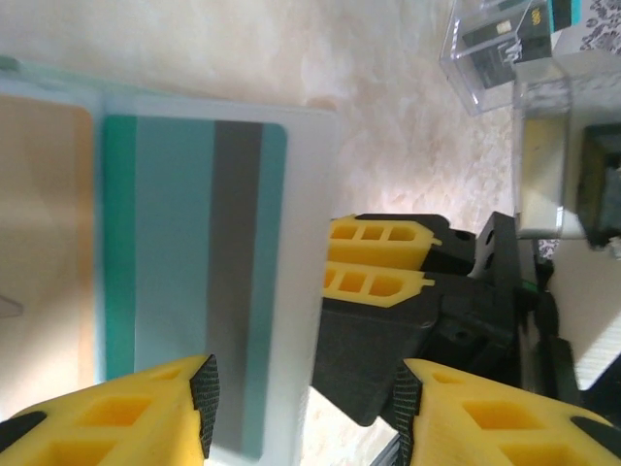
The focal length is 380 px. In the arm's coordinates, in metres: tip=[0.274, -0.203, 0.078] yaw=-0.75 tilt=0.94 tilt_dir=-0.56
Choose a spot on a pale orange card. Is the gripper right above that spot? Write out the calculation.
Pale orange card: pixel (44, 242)
Where the gripper would land: (267, 356)
Gap right in the picture ≈ -0.032 m
Gap up in the picture ≈ 0.032 m
Picture right, in the arm's axes = (cos(yaw), sin(yaw)) = (cos(-0.75), sin(-0.75)) = (0.732, -0.682)
Picture up, in the arm's axes = (-sin(yaw), cos(yaw)) = (0.682, 0.732)
Move = gap right · picture right + gap up · picture up = -0.032 · (0.732, -0.682) + 0.032 · (0.682, 0.732) = (-0.002, 0.045) m
Goal = tip + move = (0.274, -0.203) + (-0.002, 0.045) = (0.272, -0.158) m
Length of the move = √((-0.002)² + 0.045²) = 0.045 m
Lined up (within 0.02 m)? 0.045 ≥ 0.02, so no
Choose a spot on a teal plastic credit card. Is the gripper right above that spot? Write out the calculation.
Teal plastic credit card: pixel (184, 271)
Where the gripper would land: (267, 356)
Gap right in the picture ≈ -0.008 m
Gap up in the picture ≈ 0.022 m
Picture right, in the arm's axes = (cos(yaw), sin(yaw)) = (cos(-0.75), sin(-0.75)) = (0.732, -0.682)
Picture up, in the arm's axes = (-sin(yaw), cos(yaw)) = (0.682, 0.732)
Move = gap right · picture right + gap up · picture up = -0.008 · (0.732, -0.682) + 0.022 · (0.682, 0.732) = (0.009, 0.022) m
Goal = tip + move = (0.274, -0.203) + (0.009, 0.022) = (0.283, -0.181) m
Length of the move = √(0.009² + 0.022²) = 0.024 m
Lined up (within 0.02 m)? 0.024 ≥ 0.02, so no
